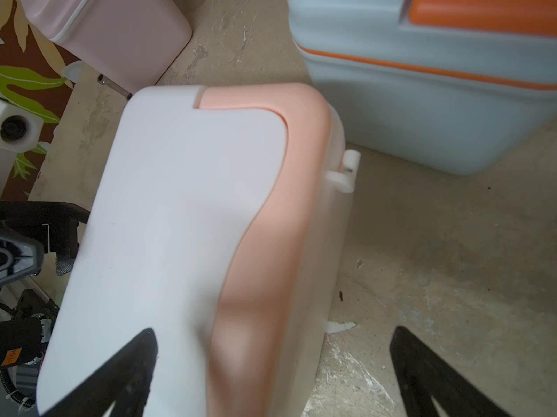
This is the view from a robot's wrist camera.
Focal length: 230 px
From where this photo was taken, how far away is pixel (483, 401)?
about 6.3 cm

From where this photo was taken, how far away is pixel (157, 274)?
about 12.4 cm

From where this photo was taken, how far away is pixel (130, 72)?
about 36.7 cm

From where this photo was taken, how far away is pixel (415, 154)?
about 21.2 cm

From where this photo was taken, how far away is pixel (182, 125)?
about 13.7 cm

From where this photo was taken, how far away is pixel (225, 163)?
about 12.0 cm

